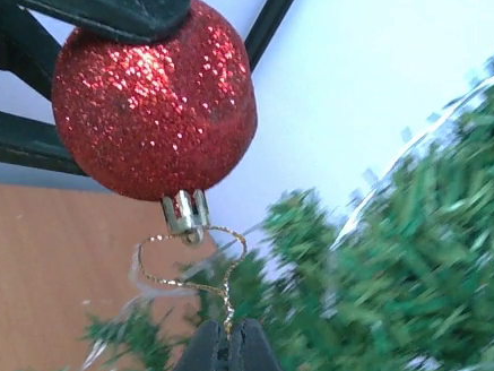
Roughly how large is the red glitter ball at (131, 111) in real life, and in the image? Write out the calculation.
Actual size ≈ 4.3 cm
Endpoints: (59, 131), (250, 81)
Size in the image = √((250 - 59)² + (131 - 81)²) = 197 px
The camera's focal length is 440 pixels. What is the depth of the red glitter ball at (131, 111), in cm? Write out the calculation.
Distance from the camera = focal length × actual size / size in the image = 440 × 4.3 / 197 = 9.6 cm
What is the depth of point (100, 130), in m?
0.09
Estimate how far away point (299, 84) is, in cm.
72.4
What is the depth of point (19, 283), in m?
0.51
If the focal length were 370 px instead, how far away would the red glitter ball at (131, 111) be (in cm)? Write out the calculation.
Distance from the camera = focal length × actual size / size in the image = 370 × 4.3 / 197 = 8.1 cm
